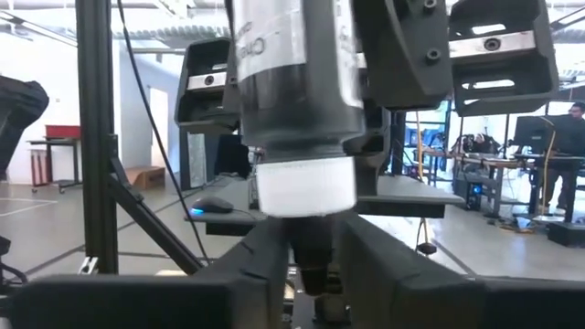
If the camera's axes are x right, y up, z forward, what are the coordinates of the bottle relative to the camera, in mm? (1, 38, 85)
